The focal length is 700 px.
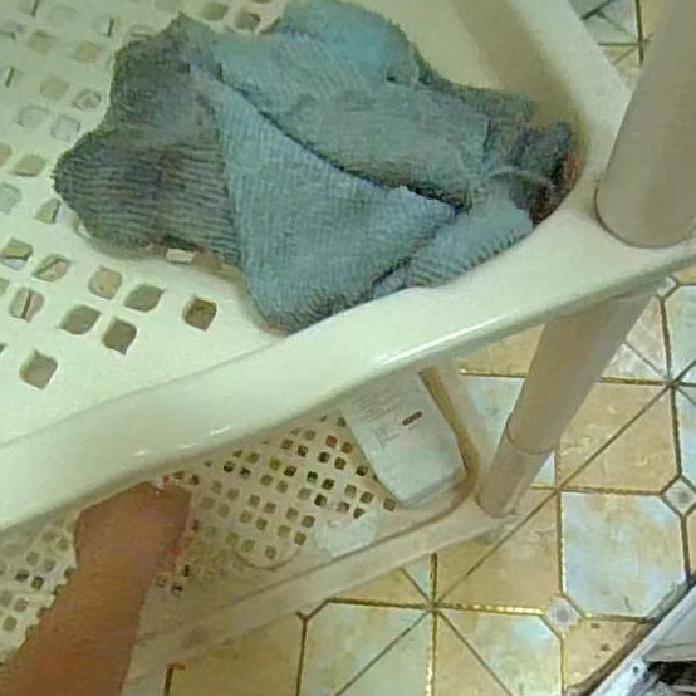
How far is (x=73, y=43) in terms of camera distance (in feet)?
0.889

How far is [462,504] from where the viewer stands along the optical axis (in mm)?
509

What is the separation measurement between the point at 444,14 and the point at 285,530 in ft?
1.295

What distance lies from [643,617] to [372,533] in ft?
0.786

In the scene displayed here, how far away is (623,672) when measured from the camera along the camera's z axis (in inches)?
20.87

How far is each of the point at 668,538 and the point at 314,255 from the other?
0.521 m

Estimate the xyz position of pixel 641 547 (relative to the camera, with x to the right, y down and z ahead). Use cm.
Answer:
(25.1, 17.0, 58.0)

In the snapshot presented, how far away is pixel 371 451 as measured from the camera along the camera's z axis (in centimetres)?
49.8

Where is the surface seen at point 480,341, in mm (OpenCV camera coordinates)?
(34, -2, 180)

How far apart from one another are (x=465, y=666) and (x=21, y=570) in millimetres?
360

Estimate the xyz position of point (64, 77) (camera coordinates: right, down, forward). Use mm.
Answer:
(-102, -97, 263)

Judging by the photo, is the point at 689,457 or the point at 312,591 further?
the point at 689,457

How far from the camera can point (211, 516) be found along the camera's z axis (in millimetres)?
547

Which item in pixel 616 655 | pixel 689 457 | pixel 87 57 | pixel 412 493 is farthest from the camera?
pixel 689 457

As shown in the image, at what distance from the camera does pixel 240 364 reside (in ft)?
0.614

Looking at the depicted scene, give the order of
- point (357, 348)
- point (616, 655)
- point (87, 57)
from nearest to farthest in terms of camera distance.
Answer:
point (357, 348) → point (87, 57) → point (616, 655)

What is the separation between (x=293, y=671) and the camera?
56.8 centimetres

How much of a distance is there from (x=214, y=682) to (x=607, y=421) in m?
0.412

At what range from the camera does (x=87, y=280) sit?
0.223 meters

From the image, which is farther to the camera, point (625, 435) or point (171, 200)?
point (625, 435)

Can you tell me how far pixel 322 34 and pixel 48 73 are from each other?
0.126m

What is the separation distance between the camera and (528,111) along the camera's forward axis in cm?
20.2

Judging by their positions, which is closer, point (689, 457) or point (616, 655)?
point (616, 655)
